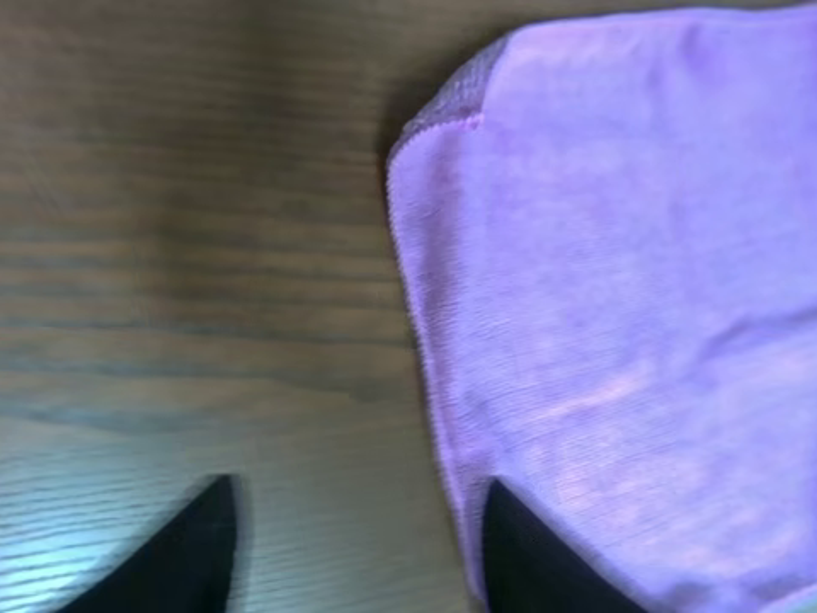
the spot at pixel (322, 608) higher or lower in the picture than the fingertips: lower
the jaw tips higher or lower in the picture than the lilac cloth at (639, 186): lower
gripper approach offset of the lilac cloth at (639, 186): 19.3cm
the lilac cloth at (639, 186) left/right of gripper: right
